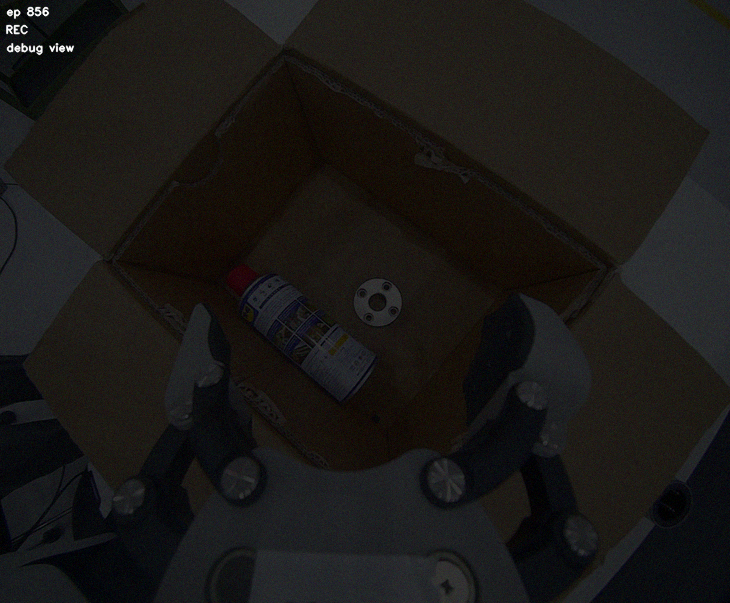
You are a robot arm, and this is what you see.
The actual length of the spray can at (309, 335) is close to 7.5 inches.
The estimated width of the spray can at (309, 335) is 2.3 inches.
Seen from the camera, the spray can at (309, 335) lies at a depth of 11.0 inches.
